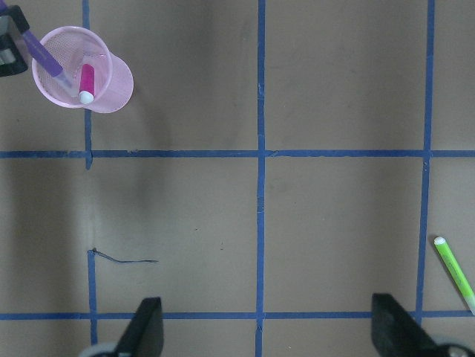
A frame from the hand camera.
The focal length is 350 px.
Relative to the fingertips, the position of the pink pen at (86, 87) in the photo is higher.
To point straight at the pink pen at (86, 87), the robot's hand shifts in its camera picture up.
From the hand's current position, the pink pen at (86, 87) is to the left.
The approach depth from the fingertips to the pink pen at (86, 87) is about 0.253 m.
